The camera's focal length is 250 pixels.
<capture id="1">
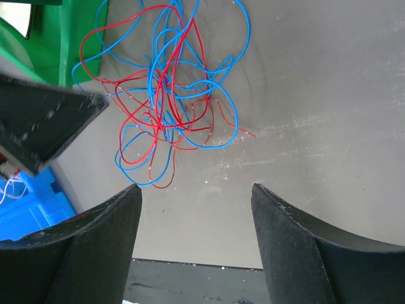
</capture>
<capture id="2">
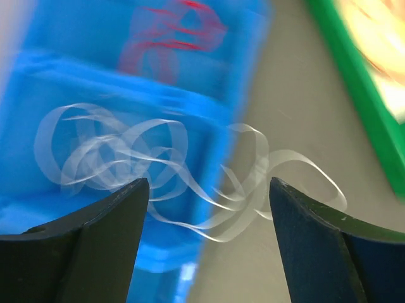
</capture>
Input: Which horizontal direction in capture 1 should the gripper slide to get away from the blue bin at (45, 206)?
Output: right
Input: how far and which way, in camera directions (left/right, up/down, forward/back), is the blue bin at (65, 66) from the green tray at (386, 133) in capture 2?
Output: left: 0.345 m, up: 0.062 m, back: 0.042 m
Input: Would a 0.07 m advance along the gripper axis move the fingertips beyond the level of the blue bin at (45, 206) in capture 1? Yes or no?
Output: no
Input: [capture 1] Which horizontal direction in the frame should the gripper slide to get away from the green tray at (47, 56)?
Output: right
